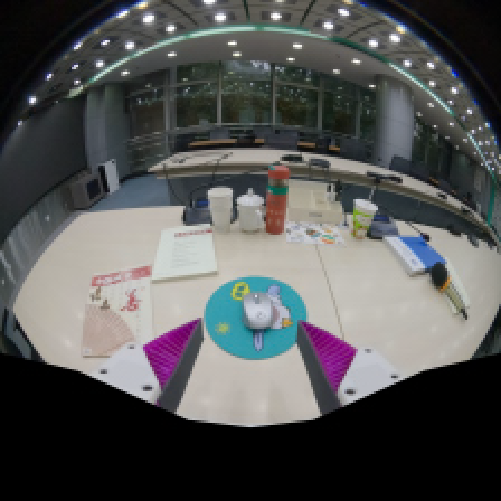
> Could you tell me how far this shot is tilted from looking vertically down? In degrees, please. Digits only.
52
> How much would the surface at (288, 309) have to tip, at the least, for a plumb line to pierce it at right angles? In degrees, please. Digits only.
1
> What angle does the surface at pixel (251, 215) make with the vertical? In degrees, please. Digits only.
1
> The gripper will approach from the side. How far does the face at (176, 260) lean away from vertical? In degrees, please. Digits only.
89
